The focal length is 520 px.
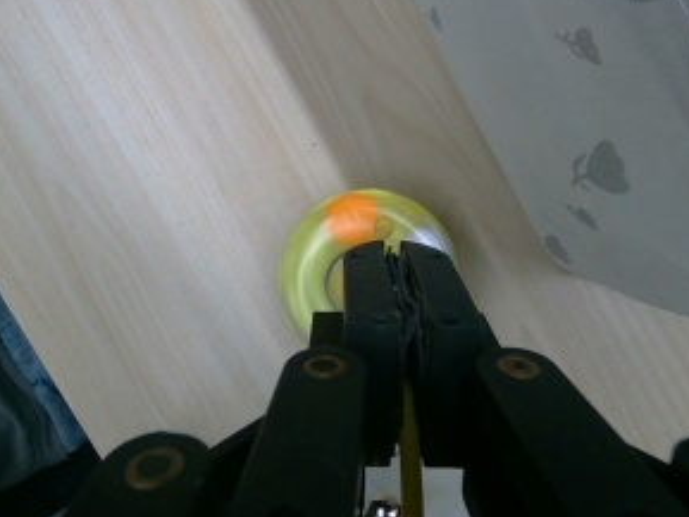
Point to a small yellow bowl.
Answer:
(306, 265)

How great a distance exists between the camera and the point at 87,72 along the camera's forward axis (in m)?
0.29

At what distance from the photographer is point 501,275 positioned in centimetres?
29.1

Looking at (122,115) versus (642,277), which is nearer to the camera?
(642,277)

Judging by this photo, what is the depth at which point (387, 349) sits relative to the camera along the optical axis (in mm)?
83

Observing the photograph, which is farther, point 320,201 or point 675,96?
point 320,201

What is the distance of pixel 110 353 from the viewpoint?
304mm

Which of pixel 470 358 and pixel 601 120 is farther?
pixel 601 120

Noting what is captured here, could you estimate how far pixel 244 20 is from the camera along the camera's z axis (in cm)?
28.0

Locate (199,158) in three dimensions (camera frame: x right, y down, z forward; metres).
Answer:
(-0.081, -0.056, 0.289)

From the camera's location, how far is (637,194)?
162 mm

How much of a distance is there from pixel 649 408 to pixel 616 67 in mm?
237

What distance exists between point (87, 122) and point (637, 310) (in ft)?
1.08

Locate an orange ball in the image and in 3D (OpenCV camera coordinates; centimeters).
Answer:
[356,215], at (0.6, -2.0, 23.9)

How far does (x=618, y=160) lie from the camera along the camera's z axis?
161mm

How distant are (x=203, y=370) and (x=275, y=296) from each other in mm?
61

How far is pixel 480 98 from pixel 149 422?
259 millimetres

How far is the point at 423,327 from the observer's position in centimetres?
8.6

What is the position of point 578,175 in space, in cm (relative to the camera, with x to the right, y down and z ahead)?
(8.8, -3.2, 19.4)

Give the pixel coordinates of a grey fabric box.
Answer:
(678, 146)
